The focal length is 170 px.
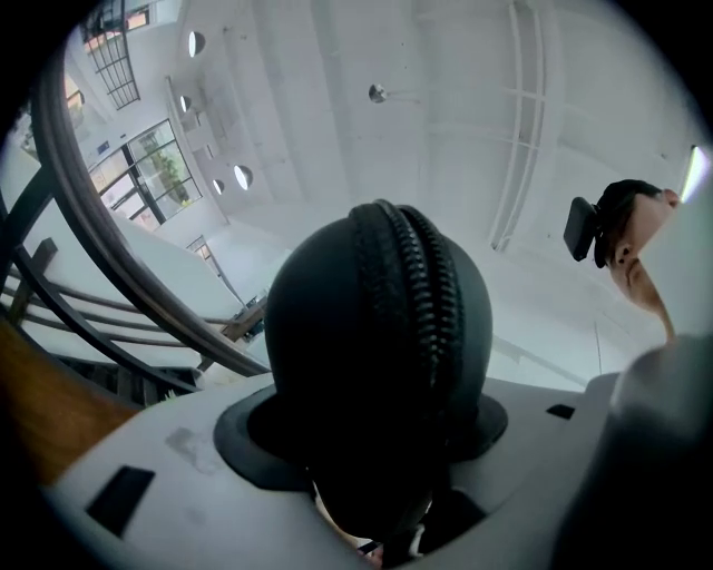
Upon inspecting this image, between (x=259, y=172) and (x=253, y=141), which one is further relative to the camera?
(x=259, y=172)

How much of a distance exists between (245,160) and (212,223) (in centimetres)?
232.8

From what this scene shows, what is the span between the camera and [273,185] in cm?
382.7

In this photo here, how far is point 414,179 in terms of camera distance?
2.09 meters

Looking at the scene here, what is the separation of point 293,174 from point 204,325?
4.12m

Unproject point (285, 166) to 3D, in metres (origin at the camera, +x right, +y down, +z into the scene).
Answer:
(-1.704, -2.726, 3.223)

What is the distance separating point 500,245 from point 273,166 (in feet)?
15.84

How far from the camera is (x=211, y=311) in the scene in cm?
145.5

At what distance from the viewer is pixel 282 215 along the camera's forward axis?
3.60 m

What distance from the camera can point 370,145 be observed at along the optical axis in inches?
82.82

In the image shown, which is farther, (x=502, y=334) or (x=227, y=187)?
(x=227, y=187)

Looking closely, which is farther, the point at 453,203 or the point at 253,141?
the point at 253,141

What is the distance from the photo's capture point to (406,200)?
7.924ft

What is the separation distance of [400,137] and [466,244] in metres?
1.67

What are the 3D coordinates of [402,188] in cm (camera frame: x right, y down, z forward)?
(64.7, -145.0, 230.0)

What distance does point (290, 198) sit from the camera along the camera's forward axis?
393.6 centimetres

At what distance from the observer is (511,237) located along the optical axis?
5.120 ft

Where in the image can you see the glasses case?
(334, 345)
